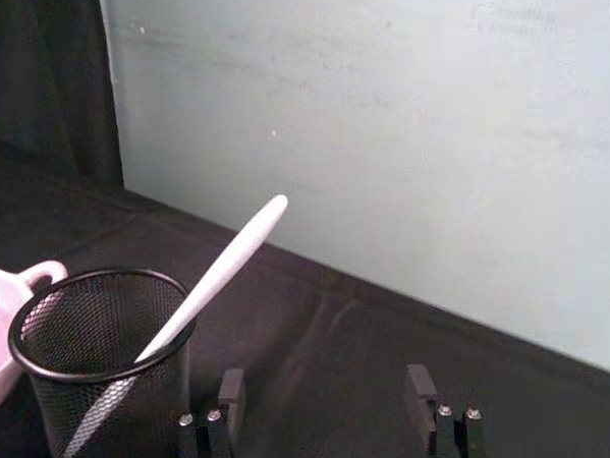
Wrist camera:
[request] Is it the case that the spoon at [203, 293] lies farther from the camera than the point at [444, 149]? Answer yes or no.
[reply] No
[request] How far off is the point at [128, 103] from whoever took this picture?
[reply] 910 mm
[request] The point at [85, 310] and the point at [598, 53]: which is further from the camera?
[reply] The point at [598, 53]
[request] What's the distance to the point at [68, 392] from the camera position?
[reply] 179 mm
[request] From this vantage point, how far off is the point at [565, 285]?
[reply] 667 mm
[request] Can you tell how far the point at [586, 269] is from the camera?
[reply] 643 mm
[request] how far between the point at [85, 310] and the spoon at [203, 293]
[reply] 99 mm
